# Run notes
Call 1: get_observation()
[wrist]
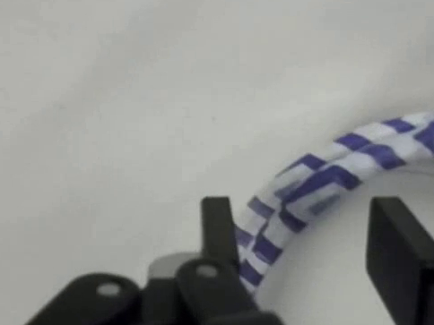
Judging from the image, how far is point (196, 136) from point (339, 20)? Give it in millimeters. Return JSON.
{"value_mm": 60}

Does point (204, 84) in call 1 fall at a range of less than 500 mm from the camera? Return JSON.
{"value": true}

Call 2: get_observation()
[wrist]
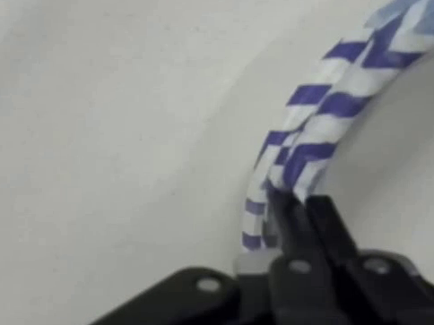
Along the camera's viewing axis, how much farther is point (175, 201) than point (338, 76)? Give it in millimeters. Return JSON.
{"value_mm": 44}

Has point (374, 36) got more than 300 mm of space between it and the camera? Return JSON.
{"value": false}

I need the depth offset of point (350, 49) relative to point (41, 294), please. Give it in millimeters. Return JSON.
{"value_mm": -48}

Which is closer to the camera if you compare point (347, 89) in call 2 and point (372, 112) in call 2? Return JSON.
{"value": "point (347, 89) in call 2"}

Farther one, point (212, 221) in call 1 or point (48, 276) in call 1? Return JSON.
{"value": "point (48, 276) in call 1"}

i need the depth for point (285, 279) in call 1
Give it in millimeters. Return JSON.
{"value_mm": 246}

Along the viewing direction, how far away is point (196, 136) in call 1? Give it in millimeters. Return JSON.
{"value_mm": 221}

